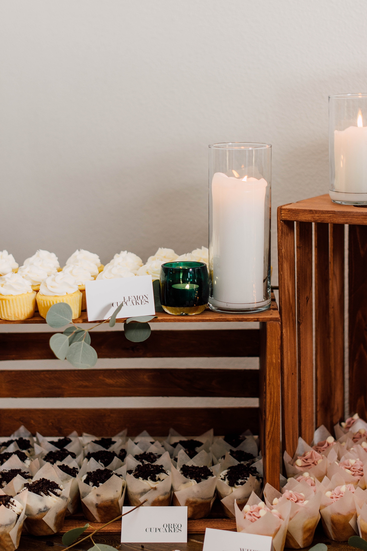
> The lemon cupcake near 82,276 and the white frosting swirl near 114,272: distance in centimetres? Number only.
5.1
> From this vantage point, how far off is the glass cylinder vase near 239,227 in centimetres? Number only.
91.7
> Identify whichever of the spot at 27,43 and the green glass votive holder lies farther from the camera.
spot at 27,43
> Distance, the paper card with black lettering near 118,294 to the yellow cupcake liner near 57,299 in centimetres? Number only.
8.9
> Straight-line distance, the green glass votive holder near 183,287 to the glass cylinder vase near 239,227 in centimetres? Number only.
11.7
> distance from camera to the yellow cupcake liner near 57,299 in centimetres? Number only.
92.7
> Let me check the distance from the spot at 121,162 to the spot at 27,43. Report lengths in centimetres. Number only.
27.1
> What's the depth to the lemon cupcake near 82,276 in centimetres? Number only.
96.9
